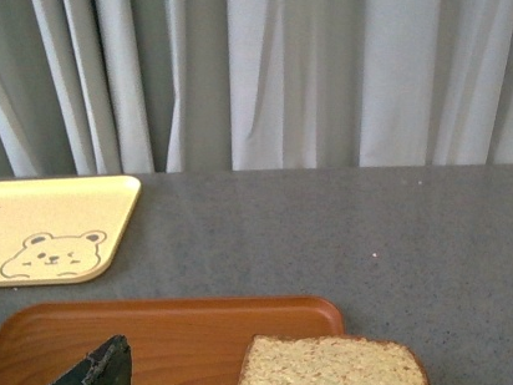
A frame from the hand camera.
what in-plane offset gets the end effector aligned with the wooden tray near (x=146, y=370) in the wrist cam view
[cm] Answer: left: 13.2 cm, then down: 22.9 cm
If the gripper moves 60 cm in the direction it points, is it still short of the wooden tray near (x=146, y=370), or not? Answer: no
